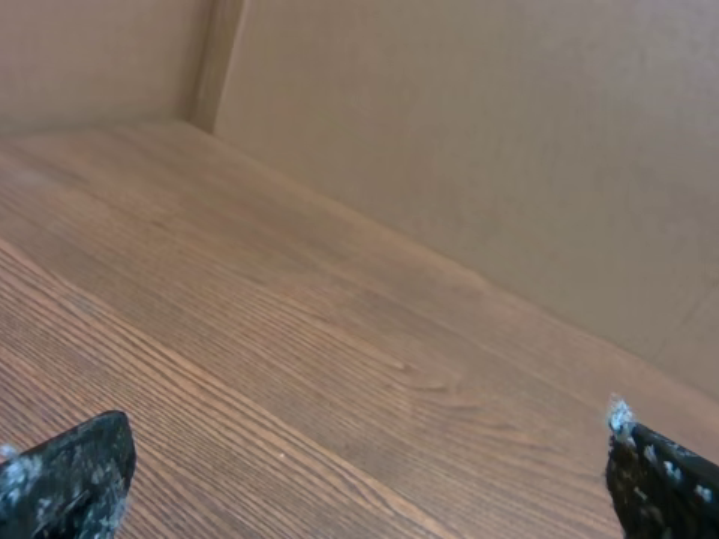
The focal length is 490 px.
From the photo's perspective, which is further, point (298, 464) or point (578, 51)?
point (578, 51)

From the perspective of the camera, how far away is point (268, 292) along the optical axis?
17.19 inches

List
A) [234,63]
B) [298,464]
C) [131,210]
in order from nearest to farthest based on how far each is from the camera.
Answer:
1. [298,464]
2. [131,210]
3. [234,63]

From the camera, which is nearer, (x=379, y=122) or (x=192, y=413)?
(x=192, y=413)

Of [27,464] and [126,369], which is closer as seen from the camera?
[27,464]

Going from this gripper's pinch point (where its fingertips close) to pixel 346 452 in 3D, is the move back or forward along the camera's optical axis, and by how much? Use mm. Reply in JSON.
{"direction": "forward", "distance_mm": 219}

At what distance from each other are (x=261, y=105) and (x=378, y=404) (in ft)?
1.577

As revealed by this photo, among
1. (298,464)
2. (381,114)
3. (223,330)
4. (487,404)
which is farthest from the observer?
(381,114)

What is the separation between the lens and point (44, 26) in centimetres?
50.9

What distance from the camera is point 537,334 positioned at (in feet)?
1.763

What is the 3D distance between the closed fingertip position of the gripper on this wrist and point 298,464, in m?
0.221

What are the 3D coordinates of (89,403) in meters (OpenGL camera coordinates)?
(-0.156, -0.077, -0.285)

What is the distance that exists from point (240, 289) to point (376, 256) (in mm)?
190

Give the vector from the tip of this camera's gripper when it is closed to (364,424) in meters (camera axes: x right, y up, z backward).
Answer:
(0.001, -0.075, -0.245)

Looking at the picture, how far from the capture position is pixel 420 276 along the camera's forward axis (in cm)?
56.3

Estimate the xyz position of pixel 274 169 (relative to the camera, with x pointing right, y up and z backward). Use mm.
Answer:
(-118, 140, -690)

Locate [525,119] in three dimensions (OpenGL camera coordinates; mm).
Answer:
(190, 173, -550)

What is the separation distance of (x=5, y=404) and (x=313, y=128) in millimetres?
489

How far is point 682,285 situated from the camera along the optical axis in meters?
0.539

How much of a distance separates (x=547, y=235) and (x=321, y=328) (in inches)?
12.63

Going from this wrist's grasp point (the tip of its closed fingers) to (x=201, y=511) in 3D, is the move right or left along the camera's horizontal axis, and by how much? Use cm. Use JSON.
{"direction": "left", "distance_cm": 8.4}

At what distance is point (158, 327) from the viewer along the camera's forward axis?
1.168 feet

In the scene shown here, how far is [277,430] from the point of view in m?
0.312

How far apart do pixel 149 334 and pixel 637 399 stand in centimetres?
46.9

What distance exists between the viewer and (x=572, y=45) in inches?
20.04

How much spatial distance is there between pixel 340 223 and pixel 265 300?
0.698 ft

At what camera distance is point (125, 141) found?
1.982 ft
